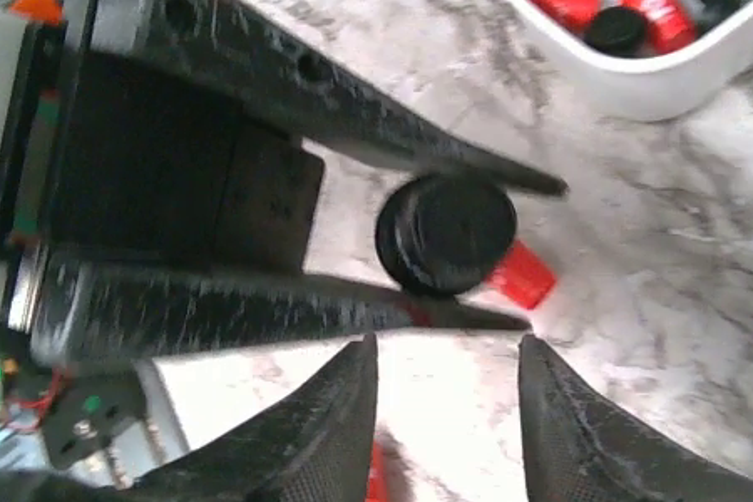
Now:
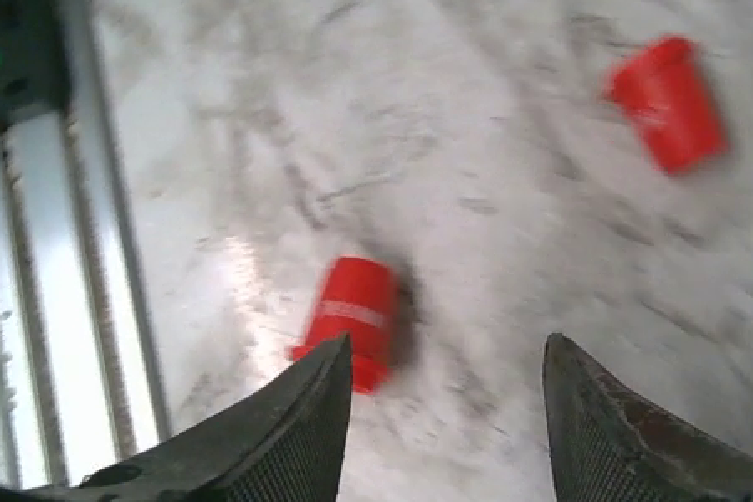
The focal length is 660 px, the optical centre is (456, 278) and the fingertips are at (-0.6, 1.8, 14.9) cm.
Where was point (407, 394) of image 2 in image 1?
out of view
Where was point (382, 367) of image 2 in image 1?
out of view
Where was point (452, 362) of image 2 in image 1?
[436, 488]
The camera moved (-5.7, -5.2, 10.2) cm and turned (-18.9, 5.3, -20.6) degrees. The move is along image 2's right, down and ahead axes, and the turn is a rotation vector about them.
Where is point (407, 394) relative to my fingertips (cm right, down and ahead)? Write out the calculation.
In image 1: out of view, so can't triangulate
Depth ≈ 24.4 cm
Right of the camera = (x - centre x) · depth / focal length = (407 - 456) · 24.4 / 660 = -1.8 cm
Down from the camera = (y - centre y) · depth / focal length = (394 - 278) · 24.4 / 660 = 4.3 cm
From the fingertips = (right, down, depth) - fingertips = (-1.8, 4.3, 24.4) - (-0.6, 1.8, 14.9) = (-1.2, 2.5, 9.5) cm
Between the fingers? no
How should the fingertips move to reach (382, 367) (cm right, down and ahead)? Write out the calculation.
In image 1: out of view, so can't triangulate
Depth ≈ 22.1 cm
Right of the camera = (x - centre x) · depth / focal length = (382 - 456) · 22.1 / 660 = -2.5 cm
Down from the camera = (y - centre y) · depth / focal length = (367 - 278) · 22.1 / 660 = 3.0 cm
From the fingertips = (right, down, depth) - fingertips = (-2.5, 3.0, 22.1) - (-0.6, 1.8, 14.9) = (-1.9, 1.2, 7.2) cm
Between the fingers? no
